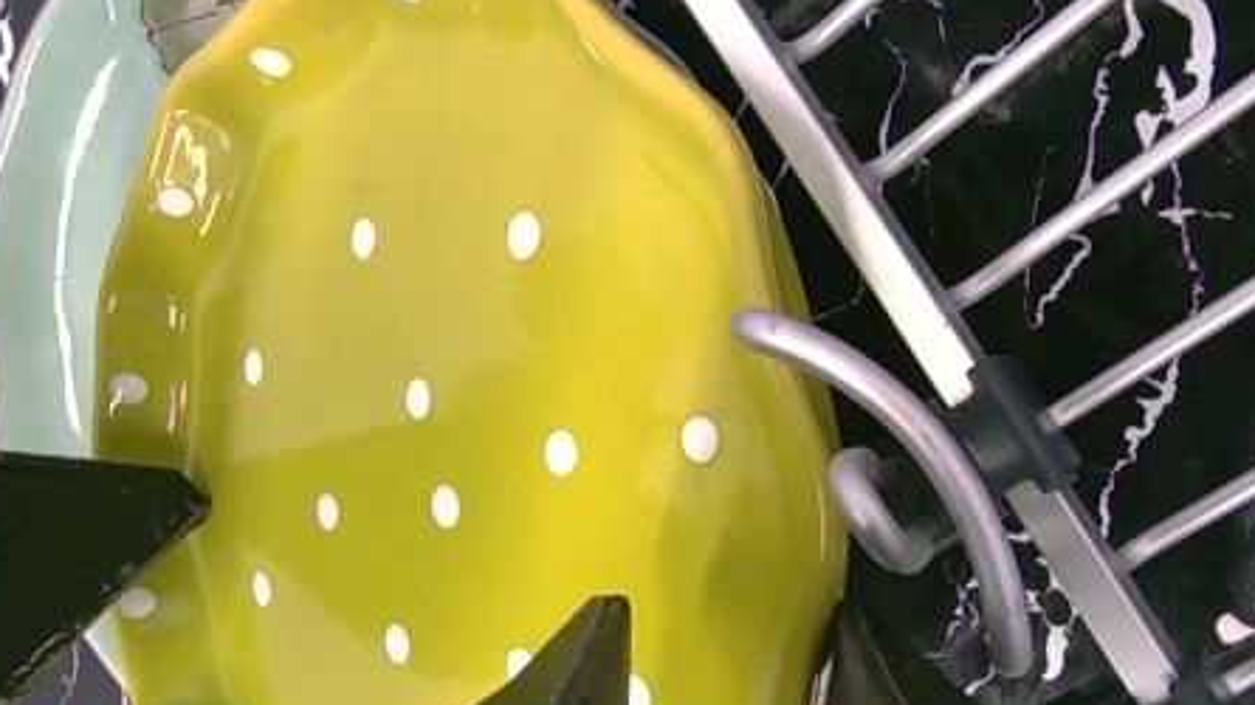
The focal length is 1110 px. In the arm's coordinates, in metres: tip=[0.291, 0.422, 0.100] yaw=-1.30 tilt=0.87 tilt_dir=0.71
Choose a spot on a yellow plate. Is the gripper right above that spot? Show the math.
Yellow plate: at (444, 243)
Spot straight below the gripper: (741, 620)
Offset right in the image ≈ -0.069 m
Offset up in the image ≈ 0.058 m
Image right, in the arm's axes = (cos(yaw), sin(yaw)) = (cos(-1.30), sin(-1.30)) = (0.267, -0.964)
Image up, in the arm's axes = (-sin(yaw), cos(yaw)) = (0.964, 0.267)
Move = offset right × image right + offset up × image up = -0.069 × (0.267, -0.964) + 0.058 × (0.964, 0.267) = (0.037, 0.082) m
Goal = tip + move = (0.291, 0.422) + (0.037, 0.082) = (0.328, 0.504) m
Length of the move = √(0.037² + 0.082²) = 0.090 m
Lined up (within 0.02 m)? 0.090 ≥ 0.02, so no
